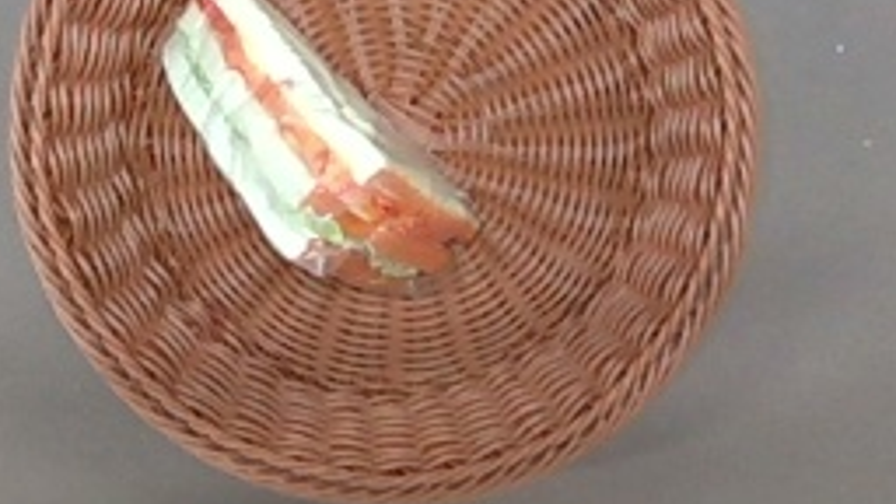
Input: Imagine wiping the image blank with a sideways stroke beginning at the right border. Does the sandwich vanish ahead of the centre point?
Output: No.
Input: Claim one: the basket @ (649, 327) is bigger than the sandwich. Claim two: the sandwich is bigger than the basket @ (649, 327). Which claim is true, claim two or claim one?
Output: Claim one.
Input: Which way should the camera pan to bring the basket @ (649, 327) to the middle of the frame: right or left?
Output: Right.
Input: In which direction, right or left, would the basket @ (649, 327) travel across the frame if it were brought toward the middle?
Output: Left.
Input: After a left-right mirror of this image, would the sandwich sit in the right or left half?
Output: Right.
